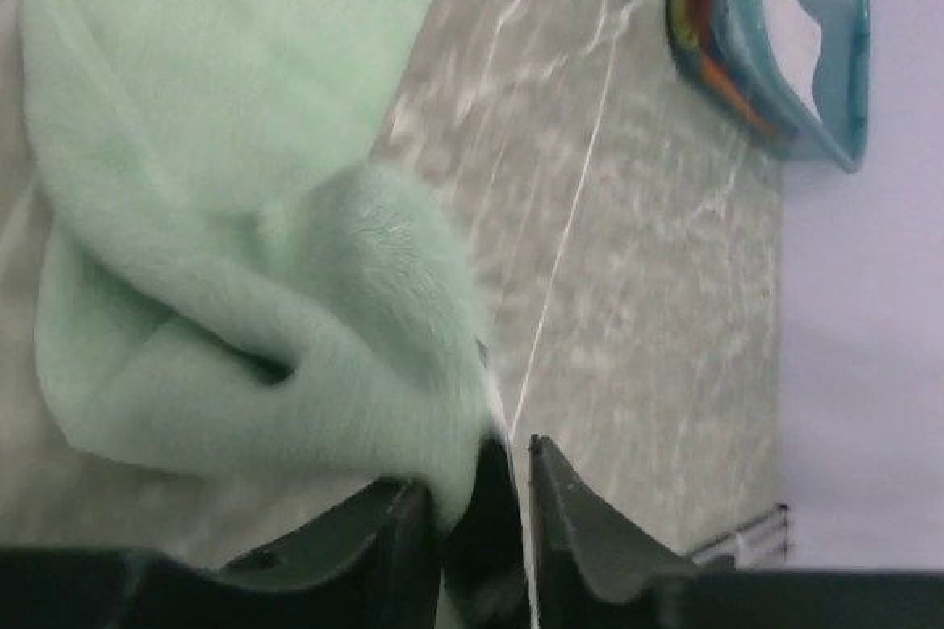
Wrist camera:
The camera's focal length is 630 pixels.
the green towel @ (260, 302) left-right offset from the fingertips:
Left: 64 mm
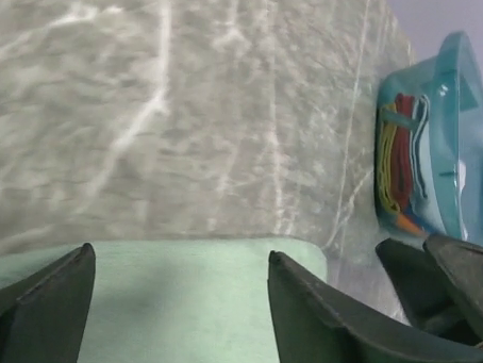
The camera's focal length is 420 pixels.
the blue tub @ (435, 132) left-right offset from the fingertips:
Right: 232 mm
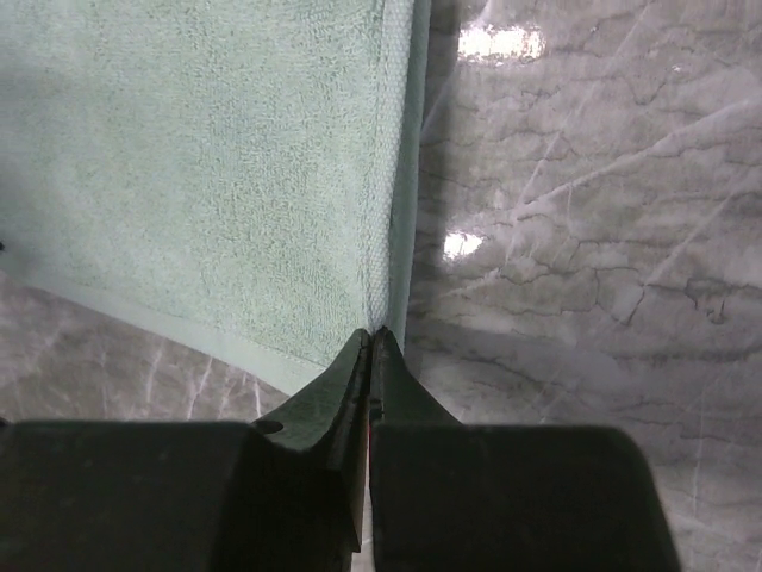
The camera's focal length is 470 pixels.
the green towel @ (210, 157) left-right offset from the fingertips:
Left: 64 mm
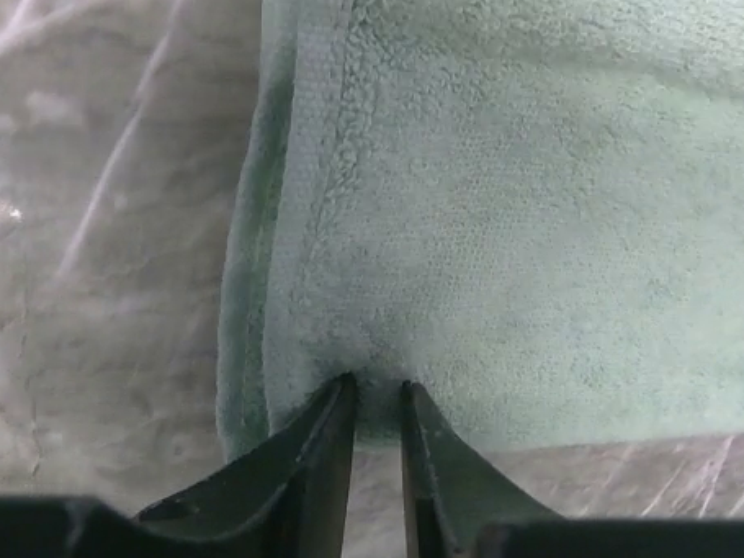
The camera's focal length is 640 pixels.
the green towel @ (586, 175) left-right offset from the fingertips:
Right: 48 mm
